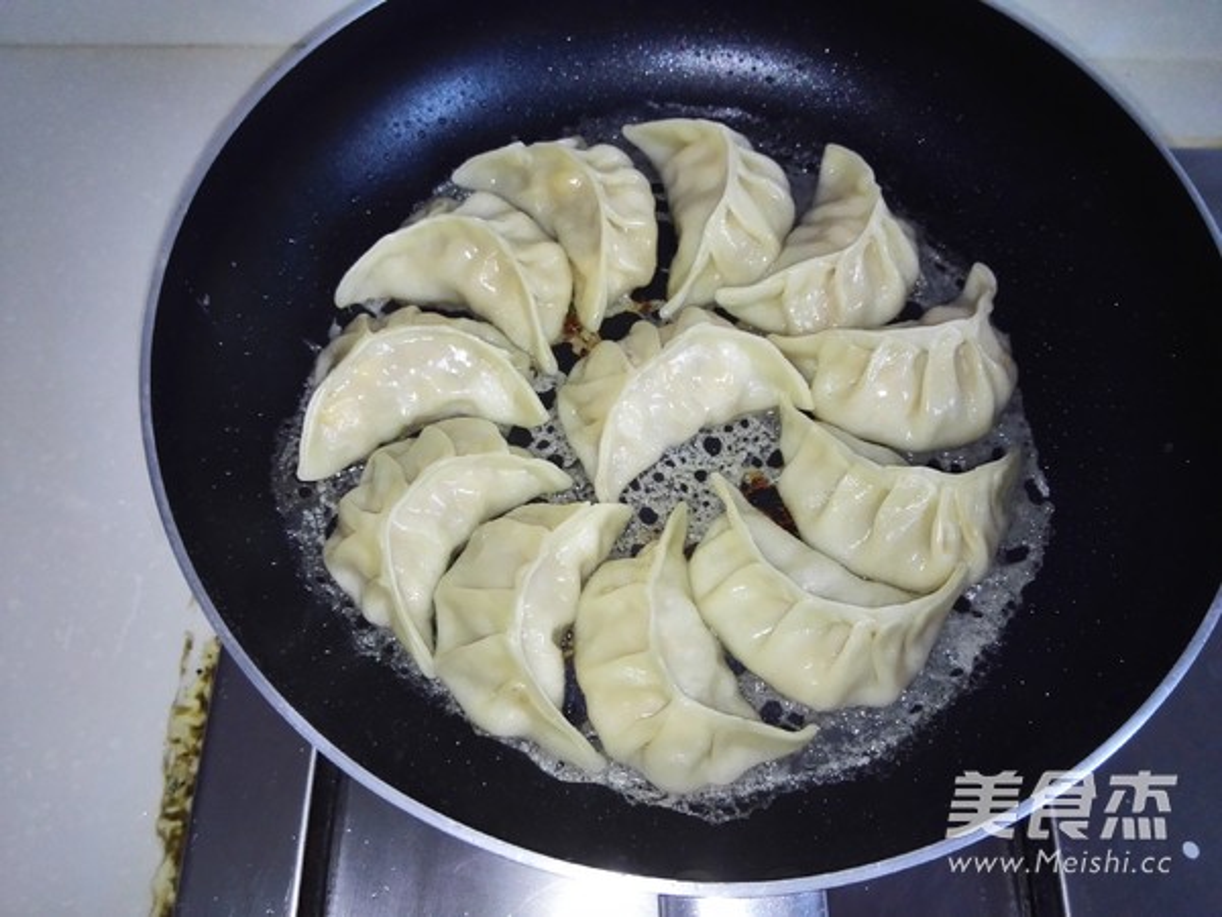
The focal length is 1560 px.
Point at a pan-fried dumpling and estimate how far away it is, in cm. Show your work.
Pixel: (664, 675)
Endpoints: (607, 561), (719, 783)
Size in the image = sqrt((719 - 607)^2 + (783 - 561)^2) = 249 px
Actual size ≈ 7.0 cm
Depth = focal length * actual size / size in the image = 1560 * 7.0 / 249 = 43.9 cm
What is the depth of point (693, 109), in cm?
52.6
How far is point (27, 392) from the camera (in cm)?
49.0
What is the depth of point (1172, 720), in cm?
42.7
